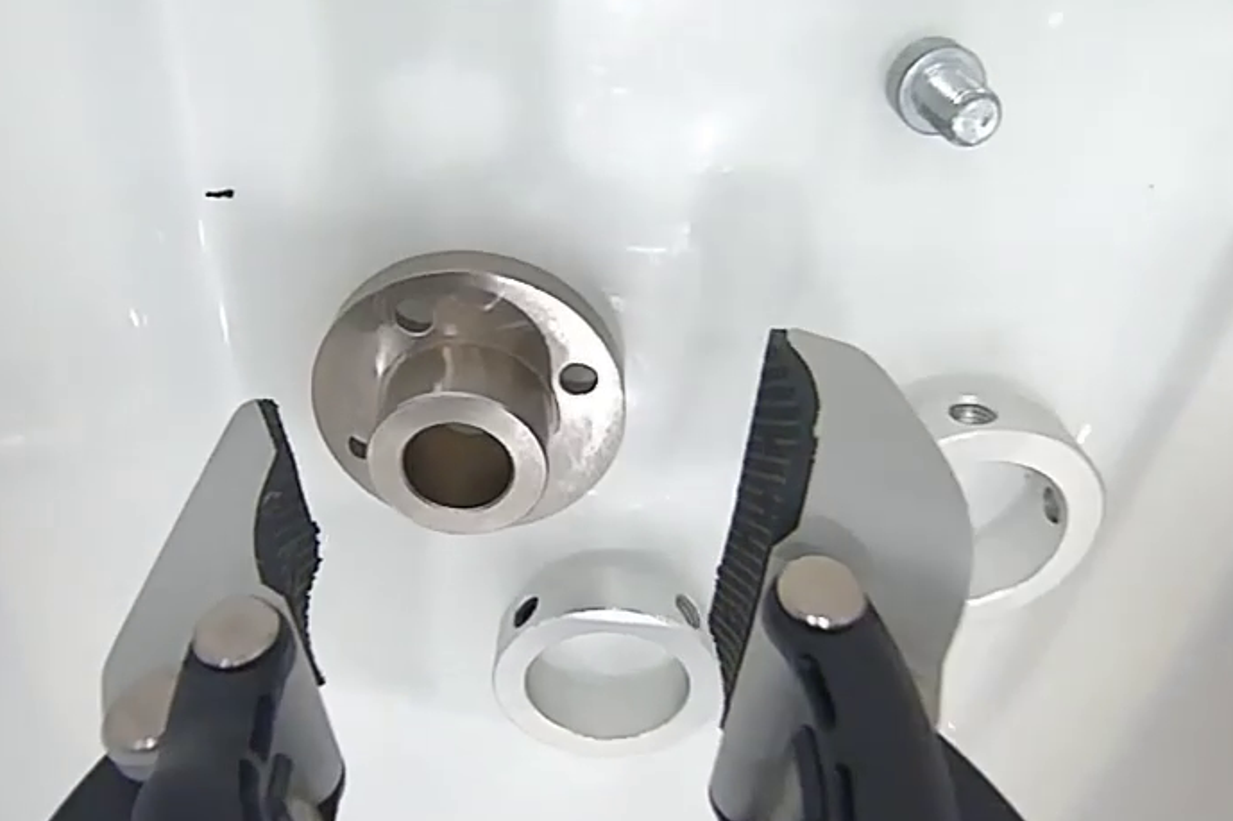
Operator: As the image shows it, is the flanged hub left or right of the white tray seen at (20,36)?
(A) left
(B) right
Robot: (B)
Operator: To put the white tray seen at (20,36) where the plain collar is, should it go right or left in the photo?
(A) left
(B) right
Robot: (B)
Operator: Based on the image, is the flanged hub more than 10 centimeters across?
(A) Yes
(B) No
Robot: (B)
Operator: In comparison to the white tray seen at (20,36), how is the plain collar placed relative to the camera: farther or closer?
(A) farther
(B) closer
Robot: (A)
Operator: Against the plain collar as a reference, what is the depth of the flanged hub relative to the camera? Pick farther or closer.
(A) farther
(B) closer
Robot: (B)
